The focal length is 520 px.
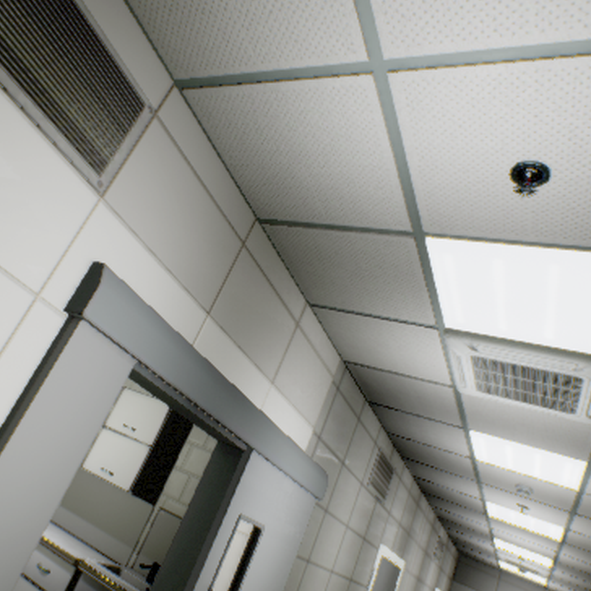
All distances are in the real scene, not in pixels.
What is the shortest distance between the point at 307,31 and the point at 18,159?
115cm

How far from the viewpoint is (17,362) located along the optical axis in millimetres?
1907

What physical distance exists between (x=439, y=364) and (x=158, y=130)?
2710mm

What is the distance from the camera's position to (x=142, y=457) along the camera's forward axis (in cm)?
418

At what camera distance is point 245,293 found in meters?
3.25

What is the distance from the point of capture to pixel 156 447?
4.27 m

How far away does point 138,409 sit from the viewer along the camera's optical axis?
4.45 m

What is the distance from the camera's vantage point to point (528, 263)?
264cm

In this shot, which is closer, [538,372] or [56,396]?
[56,396]

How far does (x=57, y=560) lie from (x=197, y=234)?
9.39 ft

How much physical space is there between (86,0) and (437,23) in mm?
1299

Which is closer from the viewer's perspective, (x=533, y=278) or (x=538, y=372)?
(x=533, y=278)

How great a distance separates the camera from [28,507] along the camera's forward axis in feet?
6.39

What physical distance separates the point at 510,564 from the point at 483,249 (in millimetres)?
11282

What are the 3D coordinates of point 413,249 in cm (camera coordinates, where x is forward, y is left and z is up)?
(287, -61, 24)

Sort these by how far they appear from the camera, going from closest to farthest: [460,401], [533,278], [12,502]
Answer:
[12,502]
[533,278]
[460,401]

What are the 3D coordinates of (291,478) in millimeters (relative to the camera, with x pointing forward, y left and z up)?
(3990, 49, -1414)

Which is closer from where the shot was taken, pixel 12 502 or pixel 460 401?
pixel 12 502

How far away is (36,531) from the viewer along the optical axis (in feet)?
6.56

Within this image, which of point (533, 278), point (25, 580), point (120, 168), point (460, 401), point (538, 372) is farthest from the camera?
point (460, 401)

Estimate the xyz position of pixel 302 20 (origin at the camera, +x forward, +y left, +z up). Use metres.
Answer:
(1.90, -0.02, 0.98)

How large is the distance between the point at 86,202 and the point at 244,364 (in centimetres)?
161

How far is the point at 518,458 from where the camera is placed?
5.27 m
